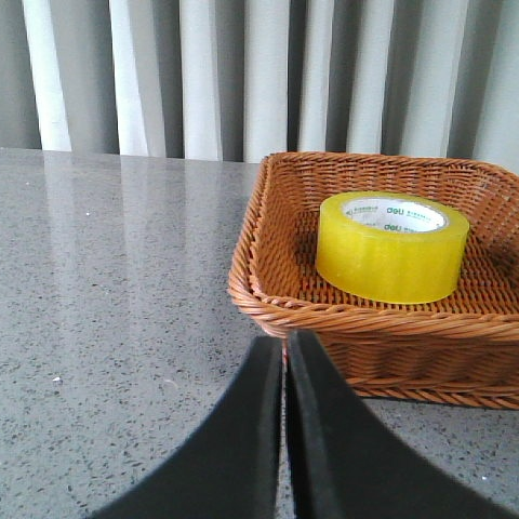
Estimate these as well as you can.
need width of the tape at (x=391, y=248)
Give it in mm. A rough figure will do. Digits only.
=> 104
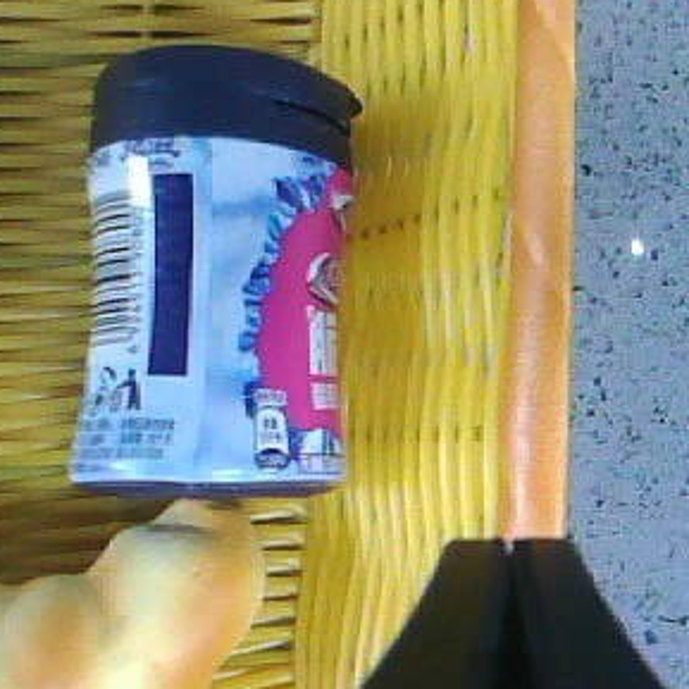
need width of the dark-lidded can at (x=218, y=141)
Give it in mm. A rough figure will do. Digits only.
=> 43
